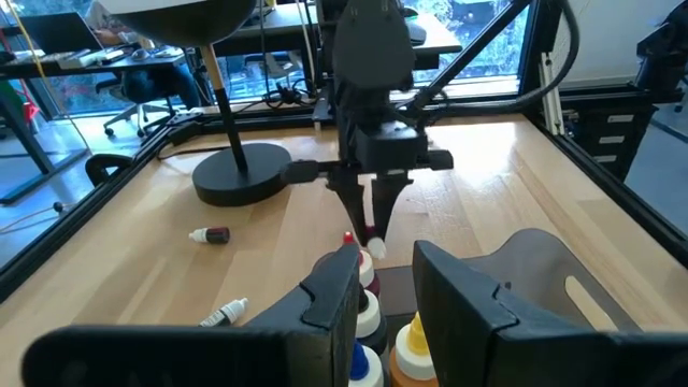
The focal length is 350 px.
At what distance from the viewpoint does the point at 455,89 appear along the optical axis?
2.543ft

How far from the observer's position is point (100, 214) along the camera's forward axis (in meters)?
0.518

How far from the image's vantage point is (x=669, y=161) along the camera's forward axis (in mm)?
2174

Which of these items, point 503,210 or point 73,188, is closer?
point 503,210

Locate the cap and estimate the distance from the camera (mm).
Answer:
[376,247], 380 mm

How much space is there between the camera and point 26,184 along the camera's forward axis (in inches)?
102.13

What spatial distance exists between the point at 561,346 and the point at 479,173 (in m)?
0.523

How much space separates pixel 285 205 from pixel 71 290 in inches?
10.52

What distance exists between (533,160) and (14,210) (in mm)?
3129

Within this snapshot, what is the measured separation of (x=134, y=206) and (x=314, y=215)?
0.286 meters

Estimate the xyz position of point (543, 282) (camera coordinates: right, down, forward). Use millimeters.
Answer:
(198, 86, 348)

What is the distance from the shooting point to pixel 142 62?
5.898 feet

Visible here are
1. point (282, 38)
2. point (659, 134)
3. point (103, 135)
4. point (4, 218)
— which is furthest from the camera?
point (103, 135)

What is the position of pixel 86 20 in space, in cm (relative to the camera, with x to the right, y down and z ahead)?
(-149.6, -101.3, 197.9)

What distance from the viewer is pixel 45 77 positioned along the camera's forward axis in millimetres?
1866

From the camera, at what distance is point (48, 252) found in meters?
0.447

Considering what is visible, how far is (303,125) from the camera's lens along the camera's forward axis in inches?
28.88

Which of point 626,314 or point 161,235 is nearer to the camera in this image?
point 626,314
